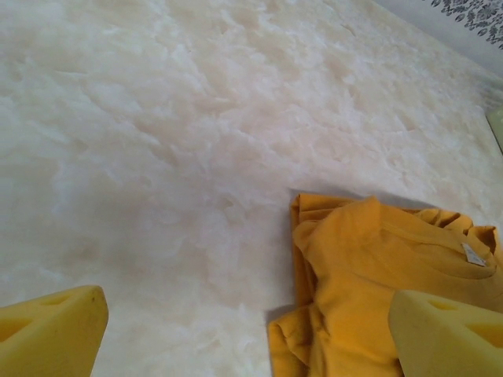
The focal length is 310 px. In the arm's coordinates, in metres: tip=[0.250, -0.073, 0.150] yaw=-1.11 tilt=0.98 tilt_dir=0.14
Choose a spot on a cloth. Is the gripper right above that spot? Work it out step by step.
Cloth: pixel (360, 250)
Where the gripper would land: (160, 323)
Gap right in the picture ≈ 0.148 m
Gap up in the picture ≈ 0.058 m
Picture right, in the arm's axes = (cos(yaw), sin(yaw)) = (cos(-1.11), sin(-1.11)) = (0.445, -0.896)
Picture up, in the arm's axes = (-sin(yaw), cos(yaw)) = (0.896, 0.445)
Move = gap right × picture right + gap up × picture up = 0.148 × (0.445, -0.896) + 0.058 × (0.896, 0.445) = (0.118, -0.107) m
Goal = tip + move = (0.250, -0.073) + (0.118, -0.107) = (0.368, -0.180) m
Distance to move = √(0.118² + (-0.107)²) = 0.159 m
Lined up (within 0.02 m)? 0.159 ≥ 0.02, so no
